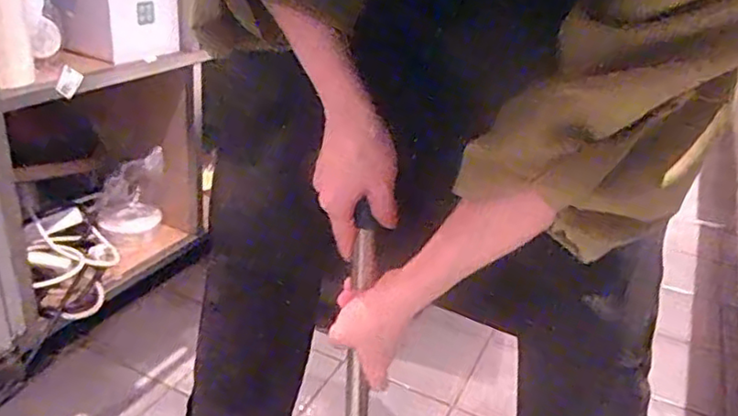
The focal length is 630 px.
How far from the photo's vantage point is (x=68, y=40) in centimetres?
94.7

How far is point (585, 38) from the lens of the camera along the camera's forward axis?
0.310 metres

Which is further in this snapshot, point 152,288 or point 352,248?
point 152,288

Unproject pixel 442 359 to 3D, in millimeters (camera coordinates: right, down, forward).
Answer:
(126, 260, 1072)

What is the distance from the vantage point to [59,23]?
0.932 meters

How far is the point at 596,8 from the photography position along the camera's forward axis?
303 millimetres

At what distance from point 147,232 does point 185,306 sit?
0.530 ft

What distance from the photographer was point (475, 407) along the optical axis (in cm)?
100.2

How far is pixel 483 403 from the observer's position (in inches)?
39.84

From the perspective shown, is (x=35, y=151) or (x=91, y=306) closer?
(x=91, y=306)

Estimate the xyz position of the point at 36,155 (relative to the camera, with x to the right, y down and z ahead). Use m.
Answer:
(-0.631, -0.100, 1.185)

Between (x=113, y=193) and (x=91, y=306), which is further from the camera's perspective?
(x=113, y=193)

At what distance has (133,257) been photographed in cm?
119.7

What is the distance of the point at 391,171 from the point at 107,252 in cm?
82.6

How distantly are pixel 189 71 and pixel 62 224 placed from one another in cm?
34.5

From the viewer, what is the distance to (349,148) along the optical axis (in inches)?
17.66

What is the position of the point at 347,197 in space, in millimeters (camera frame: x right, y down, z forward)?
(-16, -8, 465)

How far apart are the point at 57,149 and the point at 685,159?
1.170 meters

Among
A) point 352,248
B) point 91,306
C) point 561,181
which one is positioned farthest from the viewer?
point 91,306

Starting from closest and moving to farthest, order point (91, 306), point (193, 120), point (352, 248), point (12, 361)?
point (352, 248), point (12, 361), point (91, 306), point (193, 120)

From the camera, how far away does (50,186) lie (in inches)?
47.44

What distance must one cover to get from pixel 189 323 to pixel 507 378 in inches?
22.45

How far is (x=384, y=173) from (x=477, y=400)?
2.212ft
